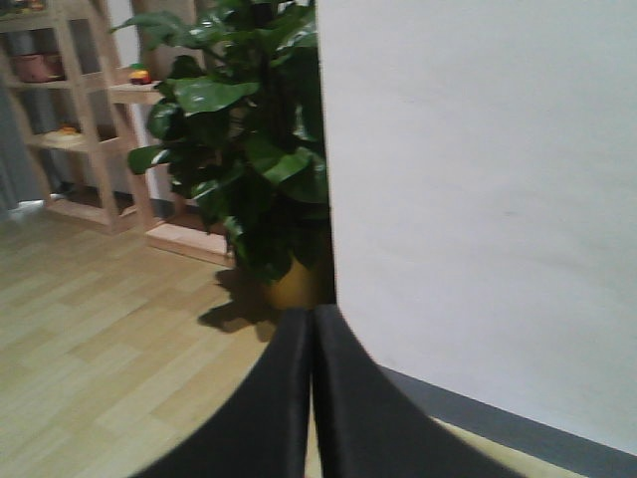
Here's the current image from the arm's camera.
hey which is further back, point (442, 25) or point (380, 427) point (442, 25)
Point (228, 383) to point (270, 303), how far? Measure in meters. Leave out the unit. 0.42
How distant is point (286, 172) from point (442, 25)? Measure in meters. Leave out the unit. 0.53
